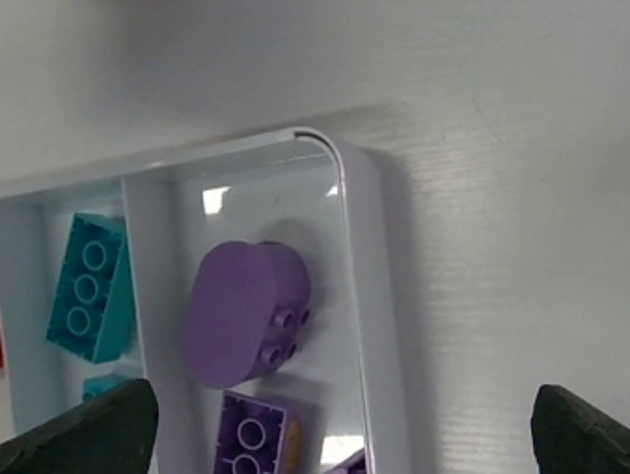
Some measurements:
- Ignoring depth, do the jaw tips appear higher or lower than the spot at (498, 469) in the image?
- Higher
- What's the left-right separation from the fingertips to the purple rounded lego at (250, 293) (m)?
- Left: 0.043 m
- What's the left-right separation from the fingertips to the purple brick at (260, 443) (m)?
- Left: 0.042 m
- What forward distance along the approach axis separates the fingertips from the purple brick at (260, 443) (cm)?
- 7.8 cm
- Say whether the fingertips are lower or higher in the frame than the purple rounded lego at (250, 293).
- Lower
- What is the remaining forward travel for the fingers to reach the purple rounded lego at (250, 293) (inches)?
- 4.5 in
